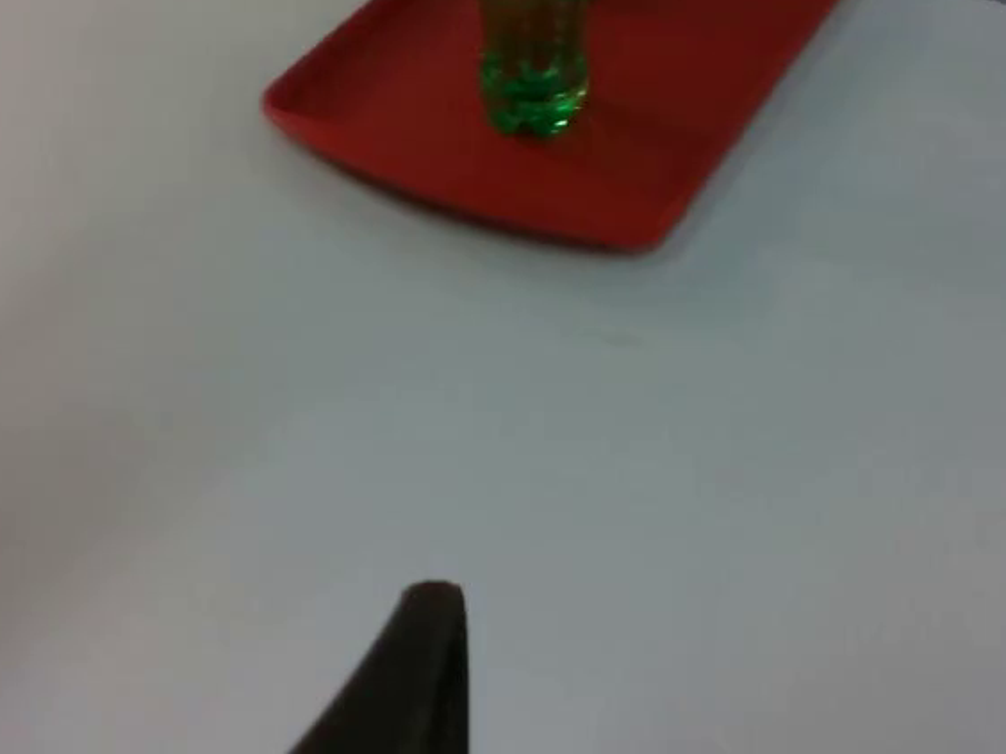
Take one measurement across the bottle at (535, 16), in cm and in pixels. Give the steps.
Actual size ≈ 5.3 cm
Opposite edges: (482, 16), (584, 16)
Size in pixels = 584 - 482 = 102 px
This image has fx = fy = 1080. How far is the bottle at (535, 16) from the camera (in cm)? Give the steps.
Distance from the camera = focal length · actual size / size in pixels = 1080 · 5.3 / 102 = 56.1 cm
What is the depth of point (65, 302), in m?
0.544
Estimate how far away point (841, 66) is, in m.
0.645
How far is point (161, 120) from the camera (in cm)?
63.8
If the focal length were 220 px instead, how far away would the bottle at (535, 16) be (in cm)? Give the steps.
Distance from the camera = focal length · actual size / size in pixels = 220 · 5.3 / 102 = 11.4 cm
